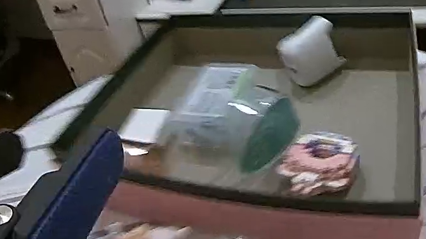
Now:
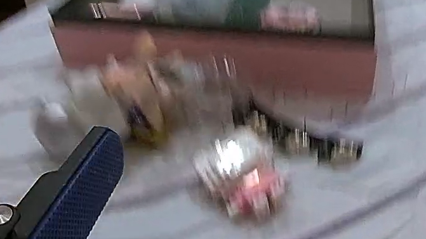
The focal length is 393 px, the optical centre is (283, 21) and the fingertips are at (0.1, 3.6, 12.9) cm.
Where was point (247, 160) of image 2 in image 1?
out of view
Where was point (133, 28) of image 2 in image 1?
[139, 185]
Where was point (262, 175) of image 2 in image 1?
out of view
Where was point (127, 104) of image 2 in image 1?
out of view
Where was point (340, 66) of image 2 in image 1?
[378, 232]
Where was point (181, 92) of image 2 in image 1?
out of view
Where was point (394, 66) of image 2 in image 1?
out of view
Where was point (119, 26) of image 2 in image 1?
[125, 176]
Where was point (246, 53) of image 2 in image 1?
[267, 219]
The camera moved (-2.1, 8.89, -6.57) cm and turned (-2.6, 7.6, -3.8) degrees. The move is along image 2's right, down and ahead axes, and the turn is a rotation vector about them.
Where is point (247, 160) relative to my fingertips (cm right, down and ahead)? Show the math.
In image 1: out of view, so can't triangulate
Depth by eye ≈ 21.1 cm
Right of the camera ≈ -2.0 cm
Down from the camera ≈ 7.9 cm
Offset = (right, down, depth) − fingertips = (-2.0, 7.9, 21.1) − (0.1, 3.6, 12.9) = (-2.1, 4.3, 8.2) cm
Between the fingers? no
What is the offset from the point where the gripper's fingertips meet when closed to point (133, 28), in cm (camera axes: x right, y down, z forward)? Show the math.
In image 1: (139, 185)
Lens distortion: too large to triangulate
Depth by eye ≈ 29.2 cm
Right of the camera ≈ -11.7 cm
Down from the camera ≈ 0.5 cm
Offset = (right, down, depth) − fingertips = (-11.7, 0.5, 29.2) − (0.1, 3.6, 12.9) = (-11.8, -3.1, 16.3) cm
Between the fingers? no
